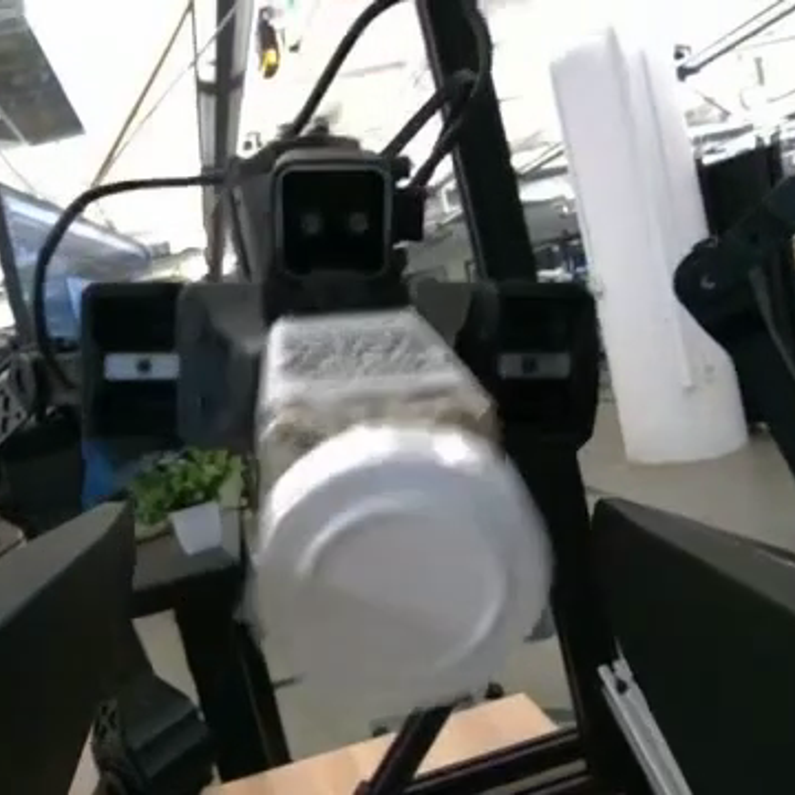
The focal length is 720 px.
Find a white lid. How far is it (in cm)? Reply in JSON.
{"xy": [405, 544], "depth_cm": 10.1}
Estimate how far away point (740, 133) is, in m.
4.57
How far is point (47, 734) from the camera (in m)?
0.08
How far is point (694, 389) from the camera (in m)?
3.90
